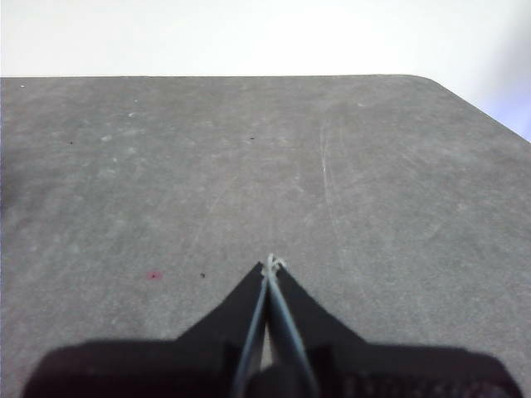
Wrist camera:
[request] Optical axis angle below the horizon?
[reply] 34°.
